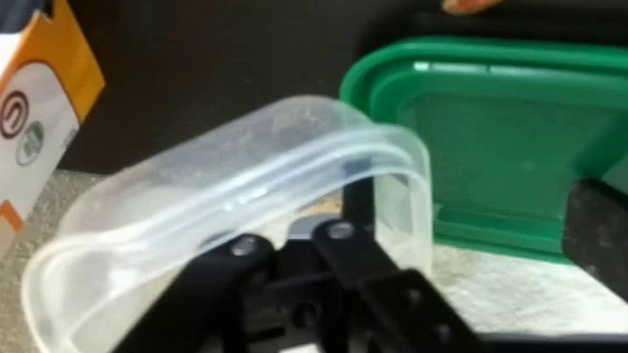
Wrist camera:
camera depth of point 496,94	135 millimeters
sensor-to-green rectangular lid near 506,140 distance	150 millimeters
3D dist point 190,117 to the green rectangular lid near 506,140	97 millimeters
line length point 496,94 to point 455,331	64 millimeters
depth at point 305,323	121 millimeters
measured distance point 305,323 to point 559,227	91 millimeters
